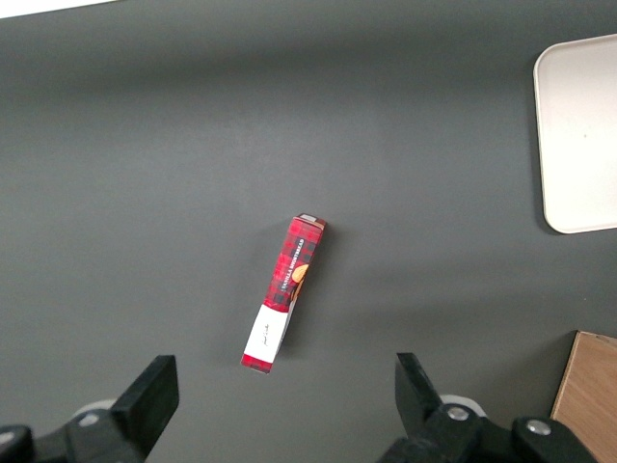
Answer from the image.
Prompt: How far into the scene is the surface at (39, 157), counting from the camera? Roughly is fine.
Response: roughly 569 mm

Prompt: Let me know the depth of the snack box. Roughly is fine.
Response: roughly 492 mm

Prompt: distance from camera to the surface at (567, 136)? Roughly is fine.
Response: roughly 538 mm

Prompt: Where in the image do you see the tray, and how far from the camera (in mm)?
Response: (583, 134), 538 mm

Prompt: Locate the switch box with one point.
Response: I don't see the switch box anywhere in the frame.

